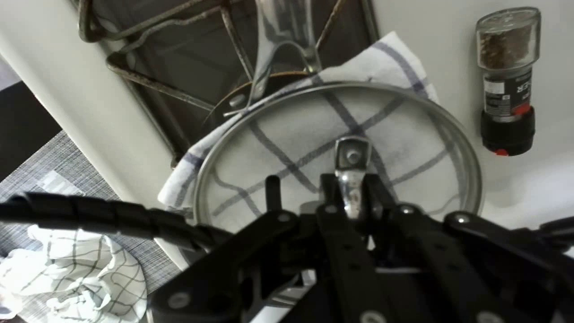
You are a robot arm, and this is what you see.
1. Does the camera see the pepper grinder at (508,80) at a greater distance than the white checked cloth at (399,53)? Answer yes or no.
yes
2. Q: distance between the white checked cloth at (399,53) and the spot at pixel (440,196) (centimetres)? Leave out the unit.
8.6
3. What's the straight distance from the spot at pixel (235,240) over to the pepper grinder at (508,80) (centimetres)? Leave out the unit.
27.1
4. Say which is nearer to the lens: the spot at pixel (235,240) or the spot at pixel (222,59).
spot at pixel (235,240)
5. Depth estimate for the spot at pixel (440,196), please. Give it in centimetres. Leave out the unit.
18.9
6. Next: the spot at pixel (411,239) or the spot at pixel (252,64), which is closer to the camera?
spot at pixel (411,239)
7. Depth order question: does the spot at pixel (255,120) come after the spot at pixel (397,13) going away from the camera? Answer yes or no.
no
